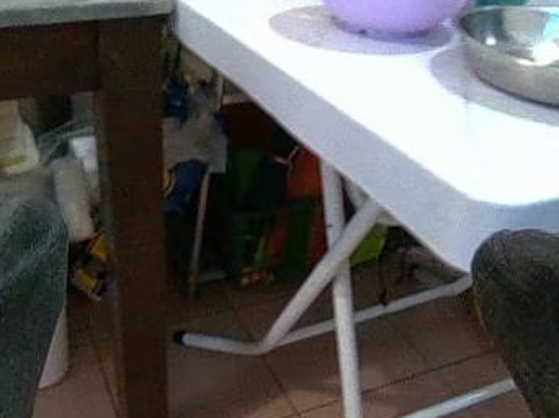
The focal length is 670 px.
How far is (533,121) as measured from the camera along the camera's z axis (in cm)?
40.7

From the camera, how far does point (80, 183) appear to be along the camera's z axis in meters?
1.110

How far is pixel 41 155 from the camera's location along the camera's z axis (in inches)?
45.79

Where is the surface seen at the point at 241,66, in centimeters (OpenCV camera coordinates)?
(-3.1, -11.2, 52.0)

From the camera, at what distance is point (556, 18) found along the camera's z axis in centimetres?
50.8

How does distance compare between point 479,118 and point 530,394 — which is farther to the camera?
point 479,118

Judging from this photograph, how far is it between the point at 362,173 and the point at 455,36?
7.95 inches

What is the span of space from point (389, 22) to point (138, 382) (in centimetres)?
60.7

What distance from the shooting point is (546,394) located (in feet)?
0.289

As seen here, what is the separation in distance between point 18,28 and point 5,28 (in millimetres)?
11

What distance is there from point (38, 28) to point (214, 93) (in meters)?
0.522

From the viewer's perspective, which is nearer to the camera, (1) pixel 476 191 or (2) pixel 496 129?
(1) pixel 476 191

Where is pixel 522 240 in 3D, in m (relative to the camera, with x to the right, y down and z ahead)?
(0.034, 0.004, 0.097)

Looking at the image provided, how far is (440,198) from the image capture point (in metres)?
0.339

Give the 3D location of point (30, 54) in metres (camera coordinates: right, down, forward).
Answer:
(-0.224, -0.139, 0.582)

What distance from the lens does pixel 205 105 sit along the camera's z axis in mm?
1068

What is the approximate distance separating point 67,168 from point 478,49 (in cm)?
84.8

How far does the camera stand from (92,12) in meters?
0.576

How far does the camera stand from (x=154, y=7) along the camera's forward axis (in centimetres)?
60.0

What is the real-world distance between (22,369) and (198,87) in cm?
102.3

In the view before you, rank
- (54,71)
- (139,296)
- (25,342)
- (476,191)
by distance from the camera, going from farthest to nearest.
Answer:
(139,296) → (54,71) → (476,191) → (25,342)

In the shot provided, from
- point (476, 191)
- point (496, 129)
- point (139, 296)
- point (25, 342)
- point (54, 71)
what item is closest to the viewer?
point (25, 342)

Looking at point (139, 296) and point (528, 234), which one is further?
point (139, 296)
